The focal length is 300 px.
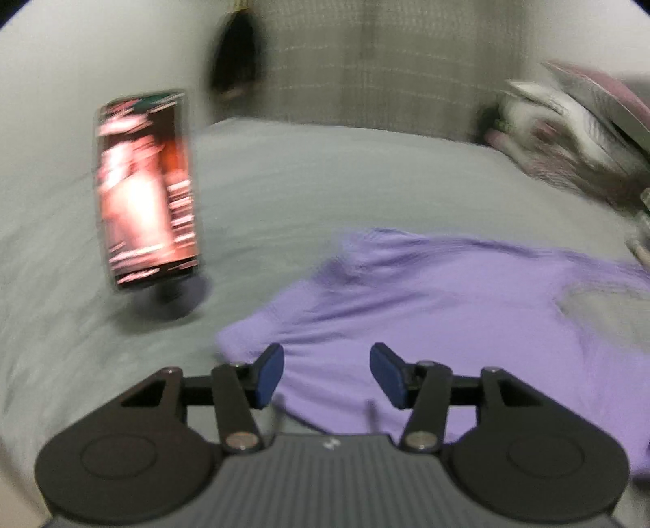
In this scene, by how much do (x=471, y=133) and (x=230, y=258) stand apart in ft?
8.34

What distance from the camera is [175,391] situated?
7.8 centimetres

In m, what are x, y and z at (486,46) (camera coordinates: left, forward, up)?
(-1.276, 1.697, 1.926)

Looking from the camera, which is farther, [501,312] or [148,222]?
[501,312]

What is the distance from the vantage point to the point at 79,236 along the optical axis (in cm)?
36.8

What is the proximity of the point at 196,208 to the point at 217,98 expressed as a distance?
8.247 ft

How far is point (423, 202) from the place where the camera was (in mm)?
503

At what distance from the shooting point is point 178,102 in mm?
208

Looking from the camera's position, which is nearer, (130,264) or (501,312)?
(130,264)

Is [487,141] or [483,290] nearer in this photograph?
[483,290]

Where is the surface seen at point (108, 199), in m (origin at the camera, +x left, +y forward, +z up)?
(0.185, 0.194, 0.066)

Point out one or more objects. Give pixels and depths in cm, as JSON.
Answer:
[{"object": "phone", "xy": [148, 190], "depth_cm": 20.8}]

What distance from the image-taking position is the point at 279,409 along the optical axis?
175 millimetres

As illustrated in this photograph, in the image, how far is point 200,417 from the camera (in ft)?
0.53

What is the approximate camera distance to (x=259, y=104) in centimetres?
234.9

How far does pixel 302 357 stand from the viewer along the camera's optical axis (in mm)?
206

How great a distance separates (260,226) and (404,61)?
2407mm

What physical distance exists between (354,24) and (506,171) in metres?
2.02
